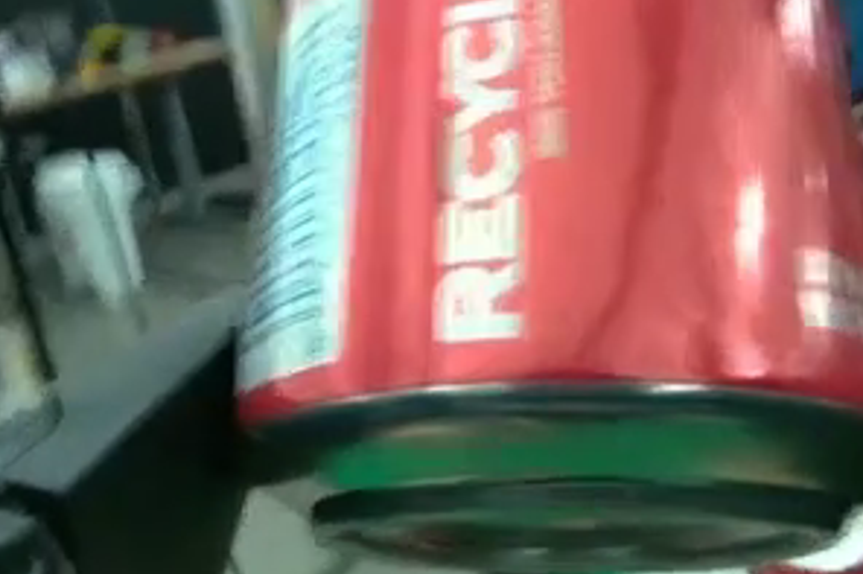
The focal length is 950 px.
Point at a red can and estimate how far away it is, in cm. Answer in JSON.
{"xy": [581, 368], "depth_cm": 7.0}
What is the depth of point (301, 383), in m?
0.07
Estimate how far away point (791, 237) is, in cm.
7.7
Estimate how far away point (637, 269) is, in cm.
7.3
